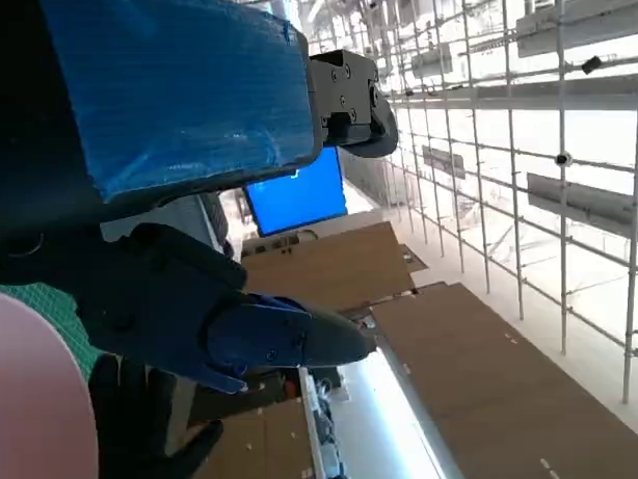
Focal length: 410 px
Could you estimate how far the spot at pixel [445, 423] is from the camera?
211.3 cm
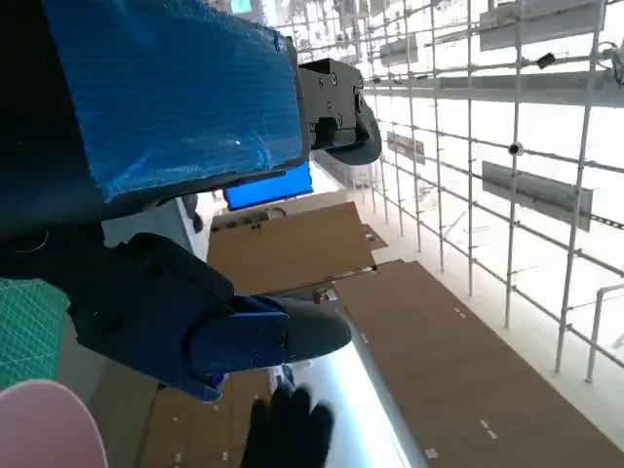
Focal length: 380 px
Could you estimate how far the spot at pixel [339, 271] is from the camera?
318.7 cm
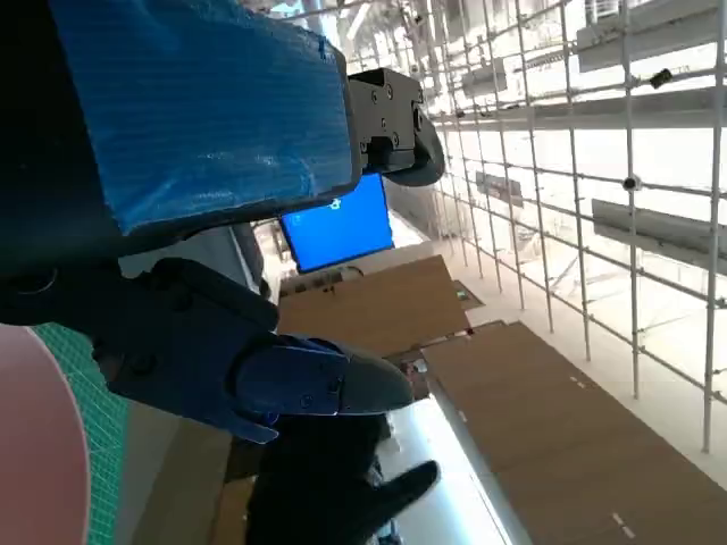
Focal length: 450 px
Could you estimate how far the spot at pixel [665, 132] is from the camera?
247.2 cm
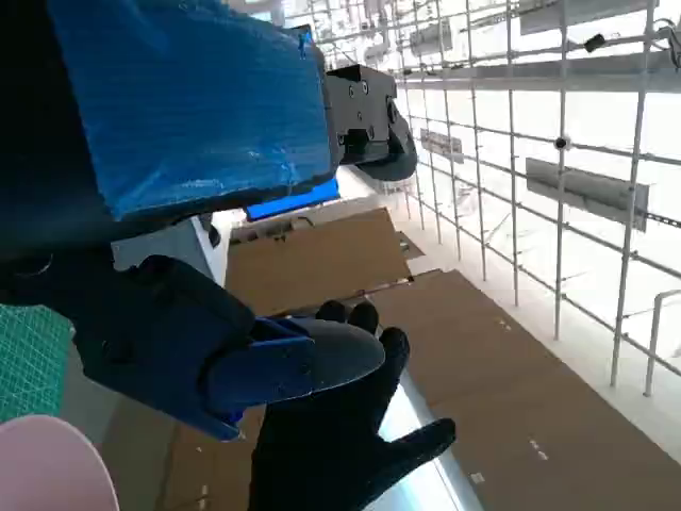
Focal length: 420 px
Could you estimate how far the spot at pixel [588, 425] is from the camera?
195.7 cm
